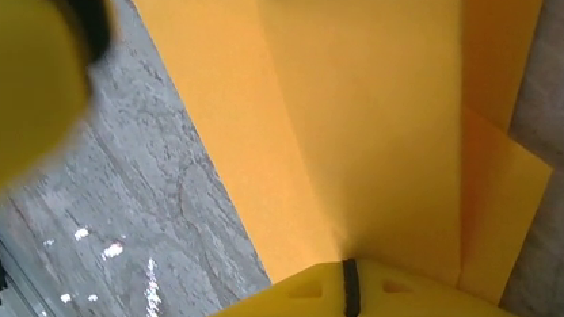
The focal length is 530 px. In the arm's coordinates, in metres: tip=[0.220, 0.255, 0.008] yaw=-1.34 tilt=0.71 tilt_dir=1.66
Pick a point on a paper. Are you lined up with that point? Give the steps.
Paper: pixel (349, 7)
Spot straight below the gripper: (362, 283)
Error right in the image ≈ 0.001 m
Error up in the image ≈ 0.050 m
Image right, in the arm's axes = (cos(yaw), sin(yaw)) = (cos(-1.34), sin(-1.34)) = (0.229, -0.973)
Image up, in the arm's axes = (-sin(yaw), cos(yaw)) = (0.973, 0.229)
Move = error right × image right + error up × image up = 0.001 × (0.229, -0.973) + 0.050 × (0.973, 0.229) = (0.049, 0.010) m
New position = tip + move = (0.220, 0.255) + (0.049, 0.010) = (0.269, 0.265) m
Length of the move = √(0.049² + 0.010²) = 0.050 m
Lined up (within 0.02 m)? 0.050 ≥ 0.02, so no
